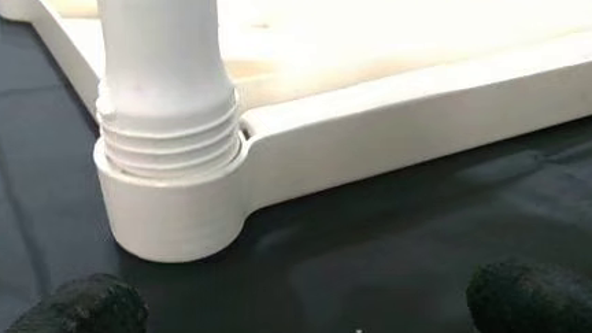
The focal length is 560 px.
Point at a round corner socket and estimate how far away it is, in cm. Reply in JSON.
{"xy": [182, 219], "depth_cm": 18.9}
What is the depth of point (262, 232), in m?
0.221
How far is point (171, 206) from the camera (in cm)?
18.3
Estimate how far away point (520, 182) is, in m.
0.258
